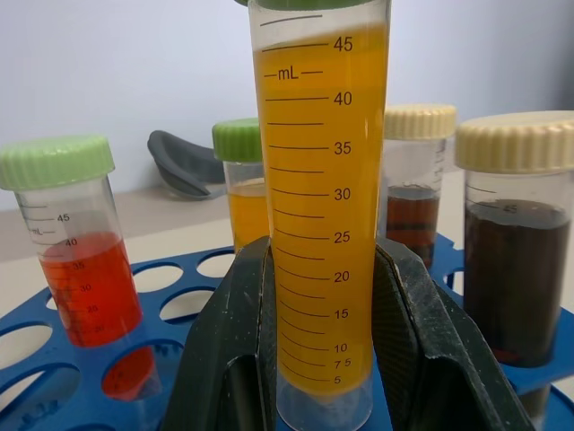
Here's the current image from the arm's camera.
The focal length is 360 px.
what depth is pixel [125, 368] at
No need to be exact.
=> 6 inches
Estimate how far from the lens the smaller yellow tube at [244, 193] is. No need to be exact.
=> 6 inches
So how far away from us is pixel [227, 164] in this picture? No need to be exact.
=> 6 inches
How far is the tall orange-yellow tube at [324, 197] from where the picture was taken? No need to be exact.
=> 3 inches
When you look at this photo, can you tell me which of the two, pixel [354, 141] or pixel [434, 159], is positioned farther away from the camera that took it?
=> Pixel [434, 159]
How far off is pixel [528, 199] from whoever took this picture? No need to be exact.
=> 4 inches
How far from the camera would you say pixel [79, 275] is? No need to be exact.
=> 5 inches
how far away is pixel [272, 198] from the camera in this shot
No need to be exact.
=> 3 inches
